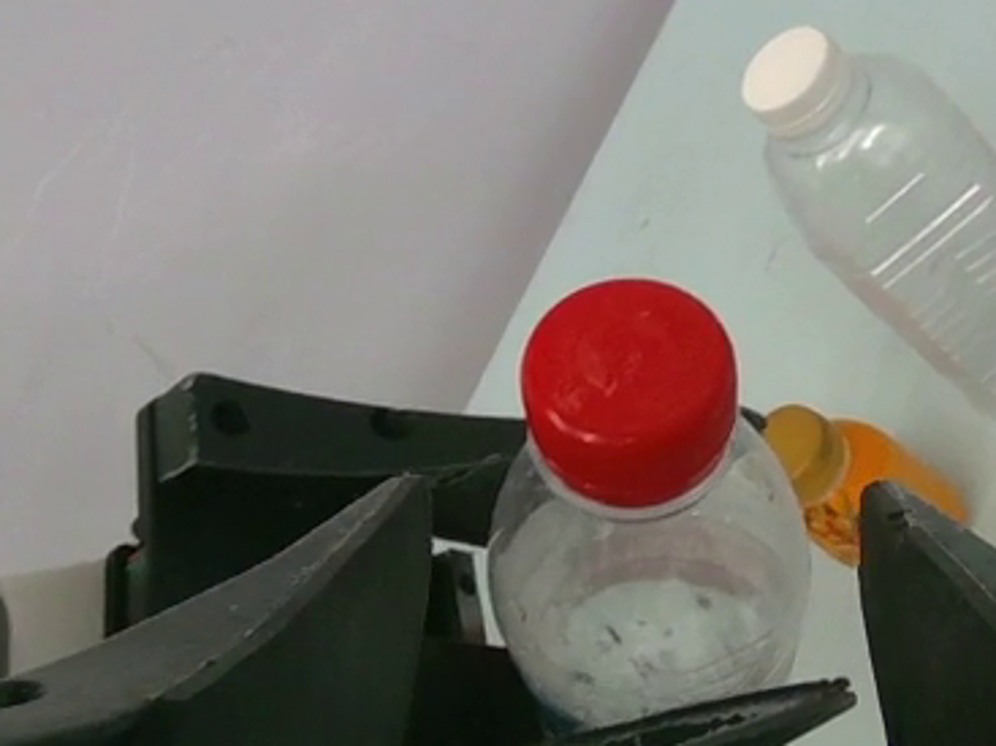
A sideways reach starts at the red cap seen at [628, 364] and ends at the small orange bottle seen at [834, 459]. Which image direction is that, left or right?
right
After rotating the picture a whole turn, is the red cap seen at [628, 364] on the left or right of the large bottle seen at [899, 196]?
left
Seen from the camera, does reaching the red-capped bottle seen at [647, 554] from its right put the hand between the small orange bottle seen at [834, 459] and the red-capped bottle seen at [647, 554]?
yes
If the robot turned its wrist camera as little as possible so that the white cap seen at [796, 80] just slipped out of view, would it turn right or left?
left
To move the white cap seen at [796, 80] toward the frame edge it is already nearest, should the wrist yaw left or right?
left
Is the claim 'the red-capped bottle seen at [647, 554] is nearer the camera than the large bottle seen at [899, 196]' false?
no
